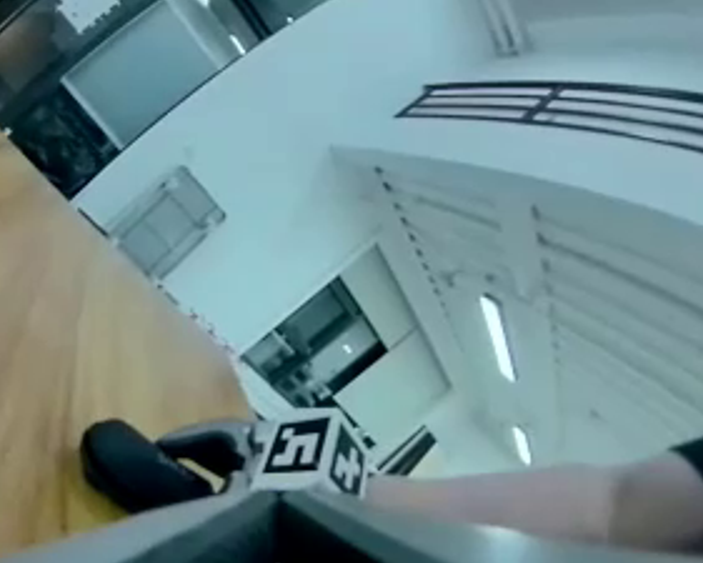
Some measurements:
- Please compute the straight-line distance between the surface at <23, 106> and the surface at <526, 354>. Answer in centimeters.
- around 513.8 centimeters
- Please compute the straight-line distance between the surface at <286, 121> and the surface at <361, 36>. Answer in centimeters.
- around 111.1 centimeters
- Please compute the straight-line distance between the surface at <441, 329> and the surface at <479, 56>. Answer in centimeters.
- around 325.5 centimeters
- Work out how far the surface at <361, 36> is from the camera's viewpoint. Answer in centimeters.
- around 328.2 centimeters
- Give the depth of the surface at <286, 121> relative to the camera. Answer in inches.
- around 127.9 inches
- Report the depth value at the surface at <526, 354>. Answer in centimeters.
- around 356.6 centimeters
